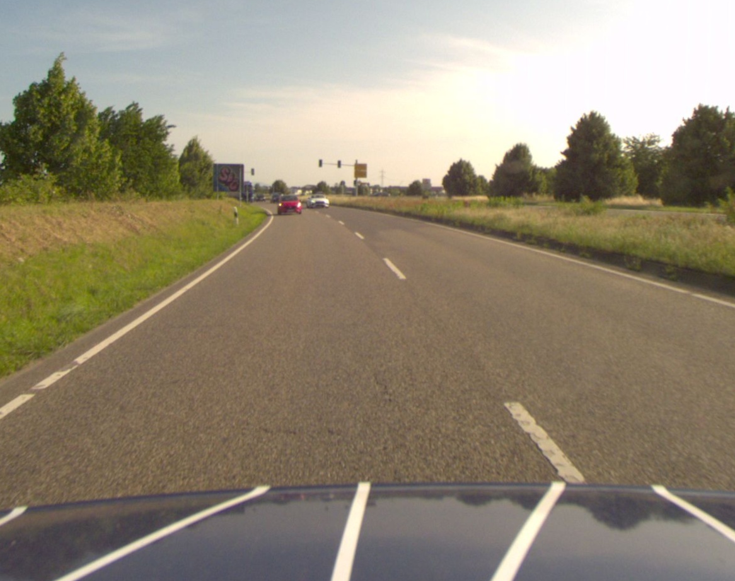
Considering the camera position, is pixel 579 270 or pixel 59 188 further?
pixel 59 188

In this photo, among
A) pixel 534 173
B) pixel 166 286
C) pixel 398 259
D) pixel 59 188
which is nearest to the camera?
pixel 166 286

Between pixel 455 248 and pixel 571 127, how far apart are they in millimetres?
48610

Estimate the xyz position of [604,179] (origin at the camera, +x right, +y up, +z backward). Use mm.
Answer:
(23113, 10921, -55452)

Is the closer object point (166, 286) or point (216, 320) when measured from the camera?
point (216, 320)

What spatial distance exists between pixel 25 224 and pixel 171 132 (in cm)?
2078

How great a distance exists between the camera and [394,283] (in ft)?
33.9

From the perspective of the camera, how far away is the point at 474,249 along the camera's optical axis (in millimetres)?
15121

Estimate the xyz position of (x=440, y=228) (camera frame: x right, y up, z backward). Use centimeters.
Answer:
(292, 254, -2306)

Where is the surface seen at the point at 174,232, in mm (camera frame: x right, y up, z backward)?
(-5828, 1774, -17182)

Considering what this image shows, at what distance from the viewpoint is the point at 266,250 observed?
55.9 ft

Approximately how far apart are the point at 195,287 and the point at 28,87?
513 inches

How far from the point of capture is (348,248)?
16604 millimetres

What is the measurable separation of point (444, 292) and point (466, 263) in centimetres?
346

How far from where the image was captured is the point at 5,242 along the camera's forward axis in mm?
9112

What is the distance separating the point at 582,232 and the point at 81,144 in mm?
15891

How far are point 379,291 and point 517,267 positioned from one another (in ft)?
11.5

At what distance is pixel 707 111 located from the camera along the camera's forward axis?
41.9 metres

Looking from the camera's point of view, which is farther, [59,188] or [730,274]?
[59,188]

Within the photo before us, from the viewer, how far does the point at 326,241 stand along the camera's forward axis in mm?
19360

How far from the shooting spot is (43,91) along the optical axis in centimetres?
1848

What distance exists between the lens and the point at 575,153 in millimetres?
56604

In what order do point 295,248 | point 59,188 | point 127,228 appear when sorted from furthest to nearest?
point 59,188, point 295,248, point 127,228
